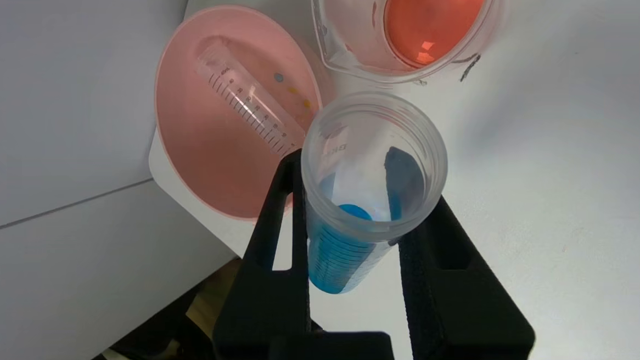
<question>Is it more than 22 cm from the camera to the surface at (213, 115)? Return a boolean.</question>
<answer>True</answer>
<question>Is it the surface at (288, 299) or the surface at (385, 57) that's farther from the camera?</question>
<answer>The surface at (385, 57) lies farther out.</answer>
<question>Does the surface at (501, 164) lie beyond 20 cm of the camera? Return a boolean.</question>
<answer>True</answer>
<question>Is the surface at (200, 246) nearer the camera than the surface at (475, 112), or is it the reverse?</question>
<answer>Going with the surface at (475, 112).</answer>
<question>Let me know the depth of the surface at (440, 100).</question>
<answer>Roughly 25.6 cm.</answer>
<question>Taking depth into account, what's the distance between the surface at (475, 112) and the surface at (213, 115)?</question>
<answer>I'd say 21.3 cm.</answer>
